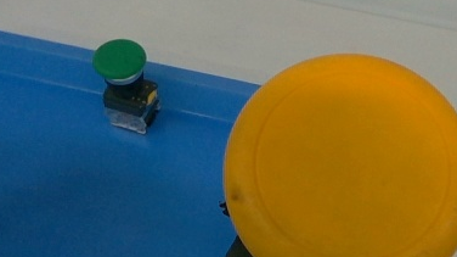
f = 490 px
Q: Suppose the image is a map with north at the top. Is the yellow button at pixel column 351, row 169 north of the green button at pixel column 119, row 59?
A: no
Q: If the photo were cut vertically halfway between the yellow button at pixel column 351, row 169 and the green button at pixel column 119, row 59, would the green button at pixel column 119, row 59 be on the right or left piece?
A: left
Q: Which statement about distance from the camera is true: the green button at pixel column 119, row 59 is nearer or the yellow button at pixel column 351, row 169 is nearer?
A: the yellow button is nearer
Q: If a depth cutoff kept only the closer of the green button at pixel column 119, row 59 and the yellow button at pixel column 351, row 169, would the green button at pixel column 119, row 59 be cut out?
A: yes
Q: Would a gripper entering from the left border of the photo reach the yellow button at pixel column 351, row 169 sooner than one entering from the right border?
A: no
